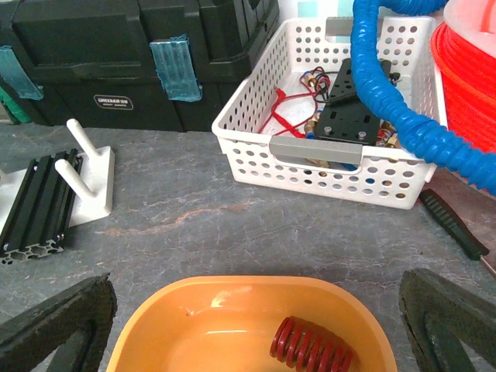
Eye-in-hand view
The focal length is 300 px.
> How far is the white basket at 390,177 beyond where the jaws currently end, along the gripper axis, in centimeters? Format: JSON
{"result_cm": 17.1}
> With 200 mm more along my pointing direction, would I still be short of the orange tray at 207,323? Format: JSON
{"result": false}
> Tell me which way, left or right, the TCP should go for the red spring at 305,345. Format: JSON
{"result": "right"}
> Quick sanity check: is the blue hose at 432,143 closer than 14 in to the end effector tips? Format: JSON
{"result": true}
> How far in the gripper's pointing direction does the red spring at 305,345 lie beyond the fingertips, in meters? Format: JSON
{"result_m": 0.060}
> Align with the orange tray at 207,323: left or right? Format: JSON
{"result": "left"}
